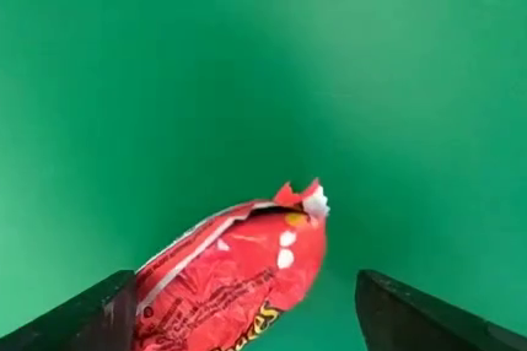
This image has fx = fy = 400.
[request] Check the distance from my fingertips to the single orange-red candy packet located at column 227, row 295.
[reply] approx 10 mm
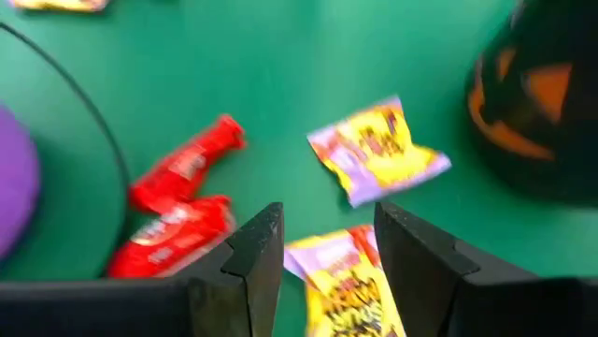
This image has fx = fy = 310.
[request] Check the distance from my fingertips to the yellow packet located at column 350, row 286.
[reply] approx 91 mm
